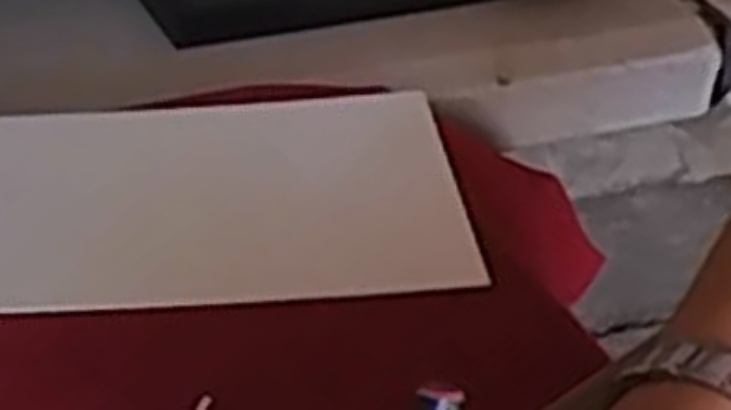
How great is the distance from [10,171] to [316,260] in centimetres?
9.9

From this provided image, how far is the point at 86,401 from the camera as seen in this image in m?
0.326

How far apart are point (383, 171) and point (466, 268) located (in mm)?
50

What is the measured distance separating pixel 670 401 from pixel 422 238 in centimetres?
12.6

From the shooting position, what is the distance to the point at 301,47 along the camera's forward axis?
1.681ft

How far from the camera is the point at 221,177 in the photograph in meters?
0.405

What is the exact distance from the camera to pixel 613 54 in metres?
0.532

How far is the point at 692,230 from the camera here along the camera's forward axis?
1717 mm

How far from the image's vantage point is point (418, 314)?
36.1cm

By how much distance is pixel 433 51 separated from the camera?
515 millimetres

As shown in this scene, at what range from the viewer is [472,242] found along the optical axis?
375 mm

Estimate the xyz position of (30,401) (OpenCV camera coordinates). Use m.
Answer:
(-0.084, 0.049, 0.326)

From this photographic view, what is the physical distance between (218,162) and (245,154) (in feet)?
0.033

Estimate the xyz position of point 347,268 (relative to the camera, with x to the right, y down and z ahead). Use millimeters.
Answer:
(-5, 17, 369)

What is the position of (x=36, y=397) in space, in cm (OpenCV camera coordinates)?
(-8.2, 4.8, 32.8)

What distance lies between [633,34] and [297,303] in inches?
9.41

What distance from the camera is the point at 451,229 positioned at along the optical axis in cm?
38.0

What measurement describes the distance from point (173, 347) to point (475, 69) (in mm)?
212
